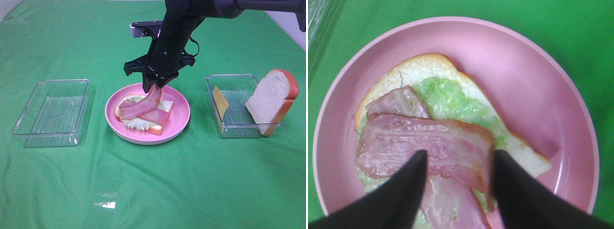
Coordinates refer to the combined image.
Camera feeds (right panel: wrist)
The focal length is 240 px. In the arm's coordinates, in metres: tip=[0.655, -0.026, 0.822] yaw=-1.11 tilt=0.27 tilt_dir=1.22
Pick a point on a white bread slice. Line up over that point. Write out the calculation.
White bread slice: pixel (418, 65)
Going straight down, the gripper lands at: (470, 144)
Error right in the image ≈ -0.044 m
Error up in the image ≈ 0.052 m
Image right, in the arm's axes = (cos(yaw), sin(yaw)) = (cos(-1.11), sin(-1.11)) = (0.445, -0.896)
Image up, in the arm's axes = (-sin(yaw), cos(yaw)) = (0.896, 0.445)
Move = error right × image right + error up × image up = -0.044 × (0.445, -0.896) + 0.052 × (0.896, 0.445) = (0.027, 0.063) m
Target = tip + move = (0.655, -0.026) + (0.027, 0.063) = (0.682, 0.037) m
Distance to move = √(0.027² + 0.063²) = 0.069 m
Lined up already (within 0.02 m)? 0.069 ≥ 0.02, so no
